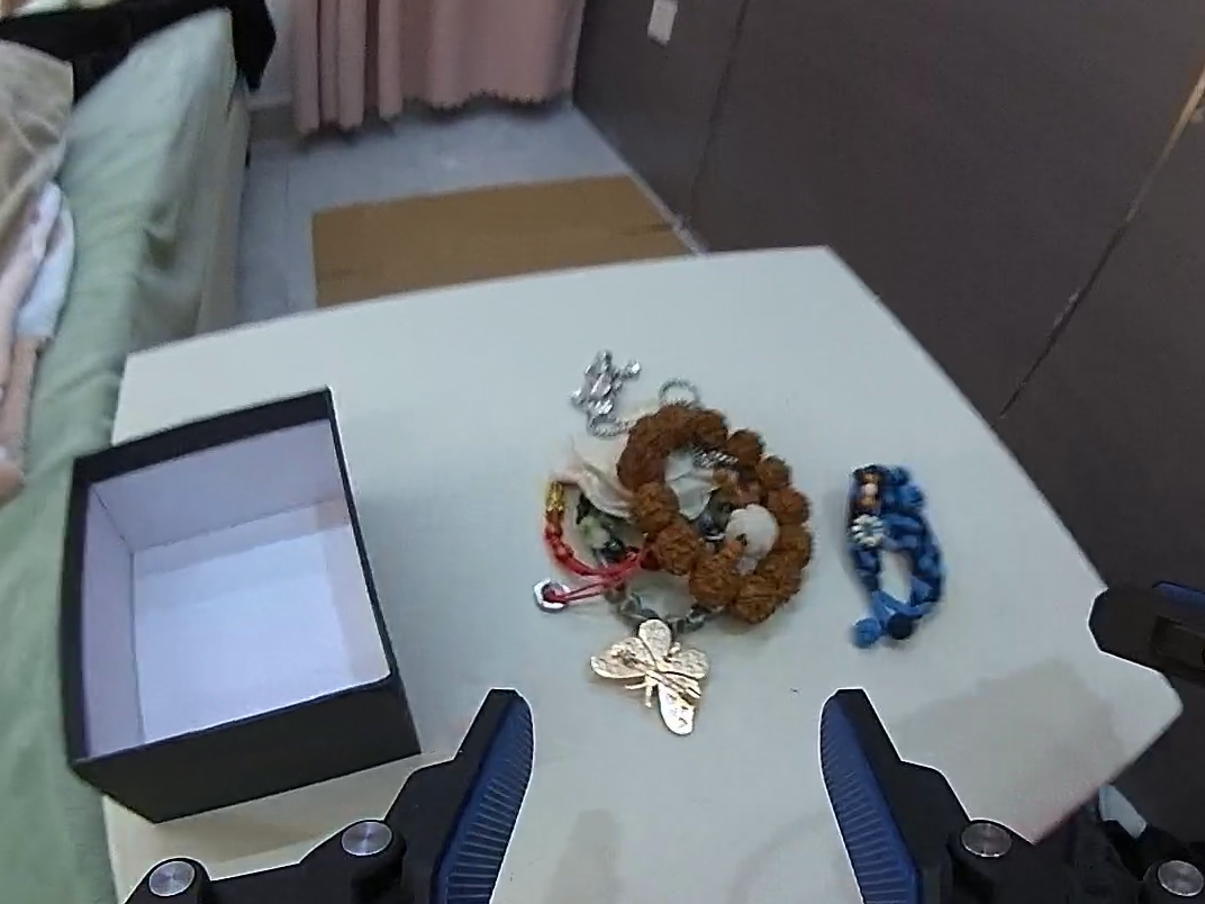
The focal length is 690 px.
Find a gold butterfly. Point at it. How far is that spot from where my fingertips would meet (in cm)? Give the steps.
Where the fingertips would meet: pixel (670, 705), depth: about 13.1 cm
Gold butterfly: pixel (669, 669), depth: about 24.2 cm
Forward = object depth - fingertip depth = 24.2 - 13.1 = 11.1 cm
Right of the fingertips: about 0.0 cm
Down from the fingertips: about 1.6 cm
Total distance = sqrt(forward^2 + right^2 + down^2) = sqrt(11.1^2 + 0.0^2 + 1.6^2) = 11.2 cm
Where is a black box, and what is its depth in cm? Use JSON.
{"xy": [226, 649], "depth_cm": 21.0}
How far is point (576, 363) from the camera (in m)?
0.333
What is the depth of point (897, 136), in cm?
74.5
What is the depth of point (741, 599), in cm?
25.1
